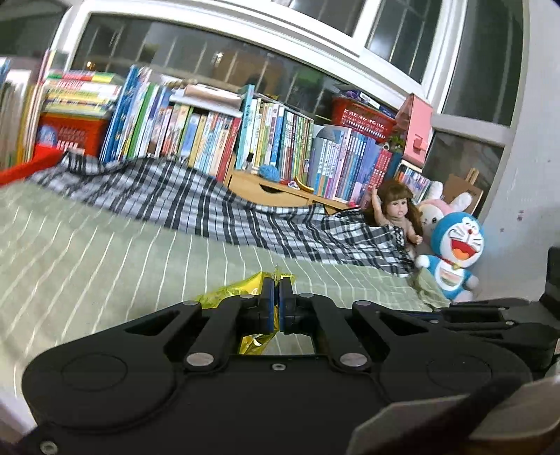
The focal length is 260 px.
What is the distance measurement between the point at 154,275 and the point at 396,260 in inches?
24.33

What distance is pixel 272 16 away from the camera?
65.7 centimetres

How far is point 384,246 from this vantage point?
0.724 meters

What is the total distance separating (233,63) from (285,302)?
94.9 cm

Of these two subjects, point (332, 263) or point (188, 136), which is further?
point (188, 136)

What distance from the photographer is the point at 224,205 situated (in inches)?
26.47

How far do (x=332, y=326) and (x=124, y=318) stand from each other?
0.252 m

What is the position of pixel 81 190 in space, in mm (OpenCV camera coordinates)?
(-414, -63, 434)

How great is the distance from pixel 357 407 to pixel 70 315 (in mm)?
286

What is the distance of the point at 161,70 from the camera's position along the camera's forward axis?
76.9 centimetres

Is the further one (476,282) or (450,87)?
(450,87)

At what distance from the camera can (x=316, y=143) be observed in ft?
2.483

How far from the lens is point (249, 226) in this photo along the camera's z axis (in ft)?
1.966

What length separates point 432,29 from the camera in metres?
0.841

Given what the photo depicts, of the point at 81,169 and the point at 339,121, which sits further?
the point at 339,121

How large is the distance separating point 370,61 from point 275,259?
2.593ft

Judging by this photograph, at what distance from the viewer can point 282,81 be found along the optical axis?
884 mm

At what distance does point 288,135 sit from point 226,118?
0.635 feet

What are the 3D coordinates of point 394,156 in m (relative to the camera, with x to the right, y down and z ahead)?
(0.389, -0.215, 0.798)

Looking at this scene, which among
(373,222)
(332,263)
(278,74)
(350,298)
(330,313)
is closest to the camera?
(330,313)

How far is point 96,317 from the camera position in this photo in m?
0.215

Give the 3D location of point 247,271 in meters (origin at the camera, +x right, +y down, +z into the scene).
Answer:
(-0.050, 0.080, 0.412)

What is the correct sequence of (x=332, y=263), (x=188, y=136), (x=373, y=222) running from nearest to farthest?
(x=332, y=263), (x=188, y=136), (x=373, y=222)
